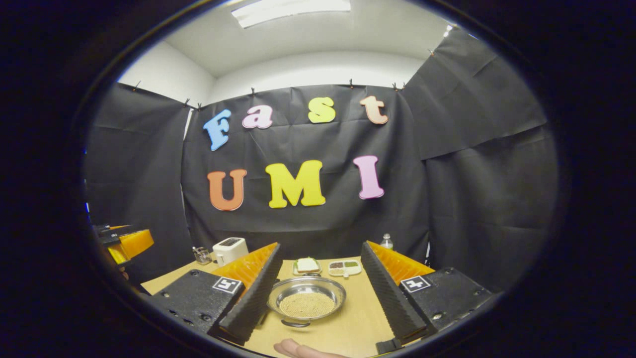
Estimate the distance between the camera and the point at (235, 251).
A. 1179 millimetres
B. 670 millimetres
B
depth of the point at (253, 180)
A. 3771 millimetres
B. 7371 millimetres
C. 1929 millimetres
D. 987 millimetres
D
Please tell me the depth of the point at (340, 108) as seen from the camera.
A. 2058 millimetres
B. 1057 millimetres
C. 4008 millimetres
B
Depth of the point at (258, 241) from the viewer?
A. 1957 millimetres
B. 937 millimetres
B
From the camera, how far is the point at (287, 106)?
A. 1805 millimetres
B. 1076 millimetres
B
